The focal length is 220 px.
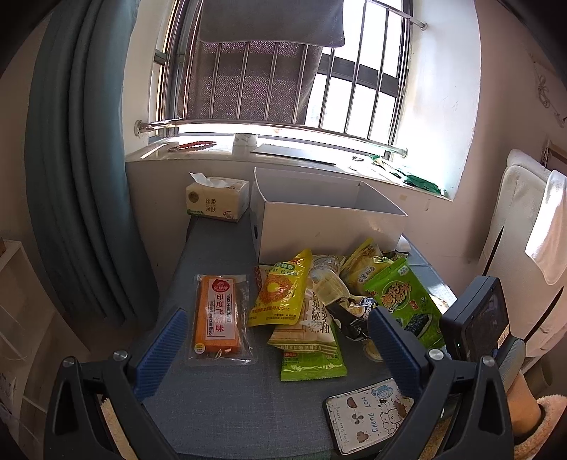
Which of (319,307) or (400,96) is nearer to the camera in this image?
(319,307)

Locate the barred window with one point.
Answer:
(284, 71)

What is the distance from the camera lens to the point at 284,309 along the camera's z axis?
0.805 feet

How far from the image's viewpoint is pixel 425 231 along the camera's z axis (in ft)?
2.364

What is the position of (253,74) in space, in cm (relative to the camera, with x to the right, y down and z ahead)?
(-11.4, -75.5, 73.5)

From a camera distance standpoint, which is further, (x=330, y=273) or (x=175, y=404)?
(x=330, y=273)

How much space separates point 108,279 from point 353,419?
0.726 metres

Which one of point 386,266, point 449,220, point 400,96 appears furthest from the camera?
point 400,96

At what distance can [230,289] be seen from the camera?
0.309 metres

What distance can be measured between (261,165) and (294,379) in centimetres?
50.5

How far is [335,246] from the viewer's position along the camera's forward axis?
390mm

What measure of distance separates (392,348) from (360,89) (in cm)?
111.8

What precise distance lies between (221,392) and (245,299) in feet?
0.470

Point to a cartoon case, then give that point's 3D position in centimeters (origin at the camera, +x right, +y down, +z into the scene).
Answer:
[369,418], at (9.9, 19.0, 16.8)

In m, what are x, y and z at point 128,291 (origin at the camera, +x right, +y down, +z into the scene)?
(-0.504, 0.152, 0.590)

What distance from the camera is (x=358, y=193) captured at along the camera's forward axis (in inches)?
21.66

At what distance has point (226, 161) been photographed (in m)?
0.538

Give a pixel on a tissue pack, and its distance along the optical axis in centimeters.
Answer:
[217, 201], 47.1 centimeters

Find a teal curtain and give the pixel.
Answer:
(78, 177)

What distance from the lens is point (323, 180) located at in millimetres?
523

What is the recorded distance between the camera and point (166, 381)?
7.34 inches
